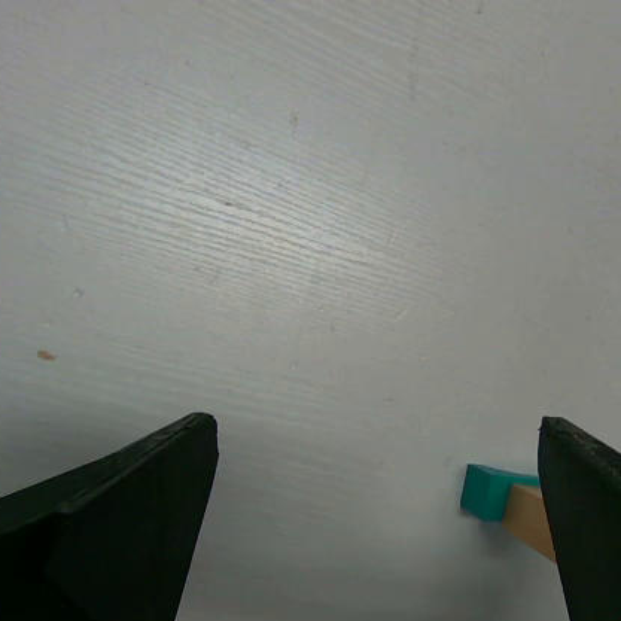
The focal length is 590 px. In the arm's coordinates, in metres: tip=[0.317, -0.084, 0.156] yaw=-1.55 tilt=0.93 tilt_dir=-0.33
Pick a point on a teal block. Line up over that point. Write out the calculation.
Teal block: at (487, 484)
Going straight down, the gripper lands at: (261, 389)
Error right in the picture ≈ 0.114 m
Error up in the picture ≈ -0.051 m
Picture right, in the arm's axes = (cos(yaw), sin(yaw)) = (cos(-1.55), sin(-1.55)) = (0.021, -1.000)
Picture up, in the arm's axes = (-sin(yaw), cos(yaw)) = (1.000, 0.021)
Move = error right × picture right + error up × picture up = 0.114 × (0.021, -1.000) + (-0.051) × (1.000, 0.021) = (-0.049, -0.115) m
Goal = tip + move = (0.317, -0.084) + (-0.049, -0.115) = (0.268, -0.199) m
Distance to move = √((-0.049)² + (-0.115)²) = 0.125 m
Lined up to begin with (within 0.02 m)? 0.125 ≥ 0.02, so no
